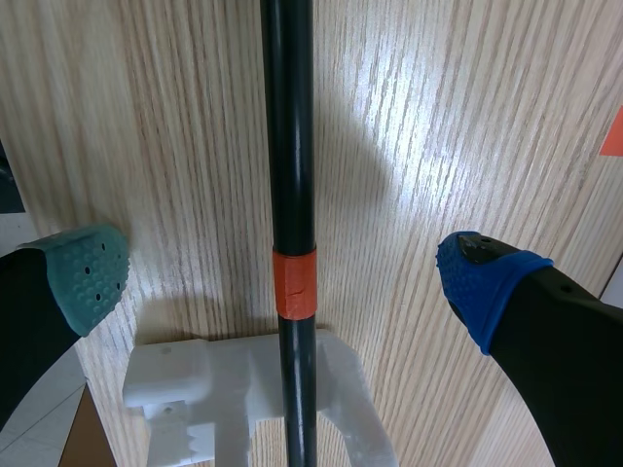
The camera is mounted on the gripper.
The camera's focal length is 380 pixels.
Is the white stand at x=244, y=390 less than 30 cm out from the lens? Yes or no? yes
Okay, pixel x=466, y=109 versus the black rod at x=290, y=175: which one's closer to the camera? Looks like the black rod at x=290, y=175.
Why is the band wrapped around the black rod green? The band is red-orange, not green.
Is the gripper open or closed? It is open.
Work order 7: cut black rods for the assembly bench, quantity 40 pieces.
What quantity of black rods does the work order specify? The work order specifies 40 pieces.
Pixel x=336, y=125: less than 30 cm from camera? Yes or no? yes
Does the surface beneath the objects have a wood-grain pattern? Yes, it does.
